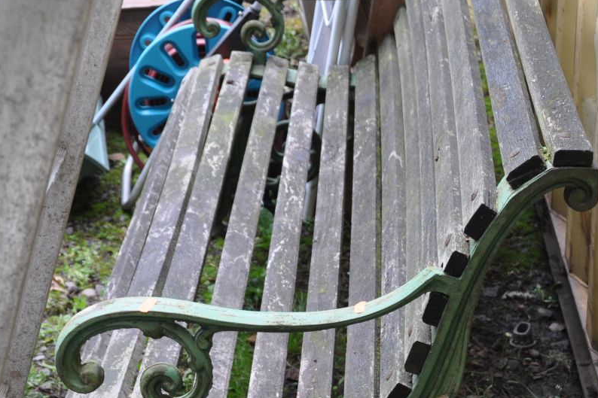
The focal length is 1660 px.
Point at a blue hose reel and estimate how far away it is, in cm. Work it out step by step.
Position in the image: (168, 62)
Endpoints: (132, 123), (218, 1)
Apparent size = √((218 - 132)² + (123 - 1)²) = 149 px
Real size ≈ 31.6 cm
Distance = focal length · real size / apparent size = 1660 · 31.6 / 149 = 352.1 cm
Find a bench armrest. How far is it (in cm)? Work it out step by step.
Position in the image: (201, 335)
Endpoints: (56, 363), (459, 284)
Apparent size = √((459 - 56)² + (363 - 284)²) = 411 px
Real size ≈ 53.0 cm
Distance = focal length · real size / apparent size = 1660 · 53.0 / 411 = 214.1 cm
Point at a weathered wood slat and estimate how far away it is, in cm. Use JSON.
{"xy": [281, 273], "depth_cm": 247.5}
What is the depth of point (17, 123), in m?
1.64
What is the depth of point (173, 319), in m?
2.12
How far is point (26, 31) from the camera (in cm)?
161.1
